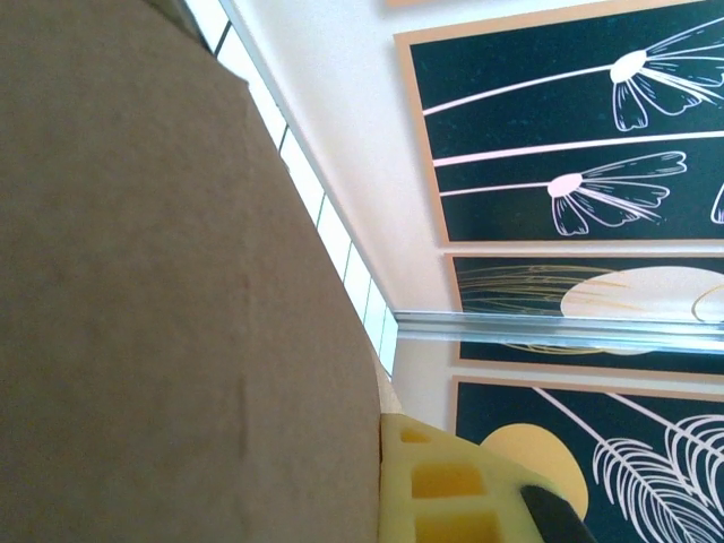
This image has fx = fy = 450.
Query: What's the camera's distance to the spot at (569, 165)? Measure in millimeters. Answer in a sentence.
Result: From the viewpoint of this photo, the spot at (569, 165) is 451 millimeters away.
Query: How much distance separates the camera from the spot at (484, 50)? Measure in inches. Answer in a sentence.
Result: Looking through the camera, the spot at (484, 50) is about 13.8 inches away.
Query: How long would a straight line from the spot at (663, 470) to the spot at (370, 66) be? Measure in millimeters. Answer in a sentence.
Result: Measured point to point, the spot at (663, 470) and the spot at (370, 66) are 720 millimeters apart.
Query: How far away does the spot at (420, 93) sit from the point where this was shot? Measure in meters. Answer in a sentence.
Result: Along the camera's viewing axis, the spot at (420, 93) is 0.397 meters out.
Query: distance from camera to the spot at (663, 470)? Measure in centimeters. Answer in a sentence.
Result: Along the camera's viewing axis, the spot at (663, 470) is 67.4 centimeters out.
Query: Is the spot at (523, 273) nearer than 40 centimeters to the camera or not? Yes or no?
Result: no
